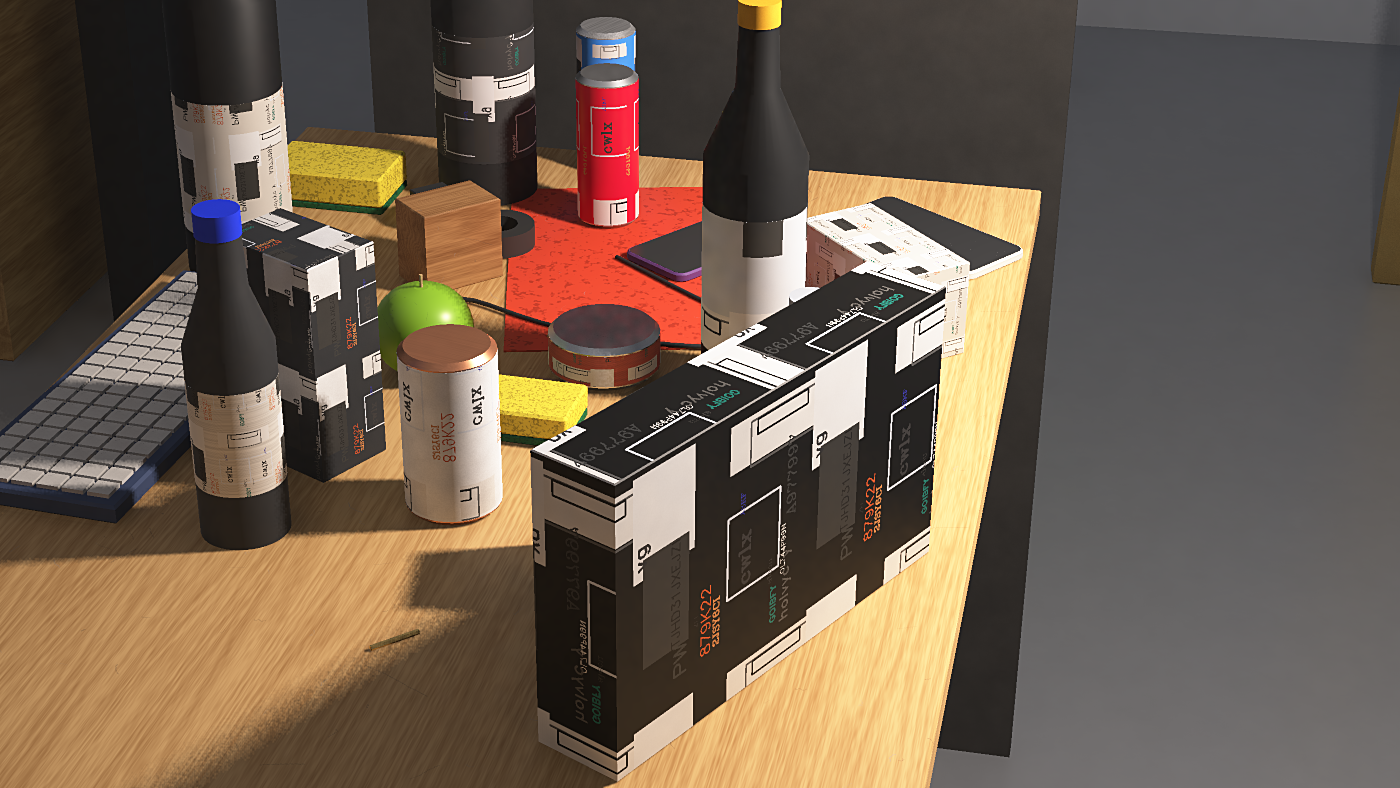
- sensor-to-sponge at [345, 177] distance: 1.99 m
- the can at [604, 346] z-depth: 1.69 m
- which nearer the surface at [263, 559] vs the surface at [975, 618]: the surface at [263, 559]
- the surface at [53, 469] or the surface at [1049, 622] farther away: the surface at [1049, 622]
